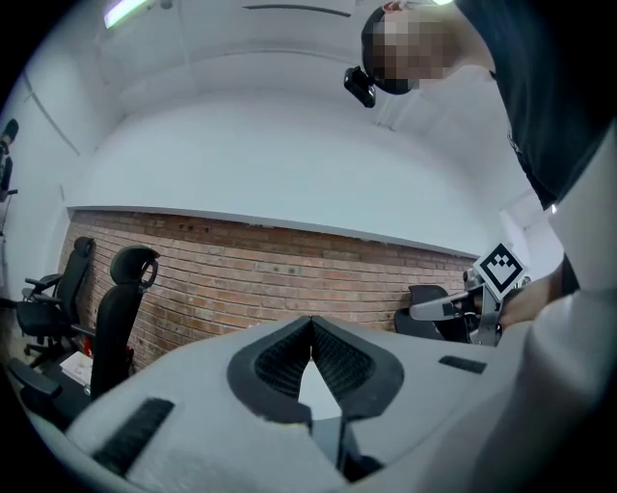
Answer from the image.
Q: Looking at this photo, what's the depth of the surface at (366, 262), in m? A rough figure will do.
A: Around 0.87 m.
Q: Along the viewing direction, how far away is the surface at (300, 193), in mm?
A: Around 778 mm.
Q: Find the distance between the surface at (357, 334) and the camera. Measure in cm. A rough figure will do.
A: Around 8 cm.
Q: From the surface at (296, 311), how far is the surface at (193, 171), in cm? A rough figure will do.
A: Around 105 cm.
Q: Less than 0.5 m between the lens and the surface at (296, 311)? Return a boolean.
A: False
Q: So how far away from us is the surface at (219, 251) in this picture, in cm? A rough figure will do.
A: Around 75 cm.
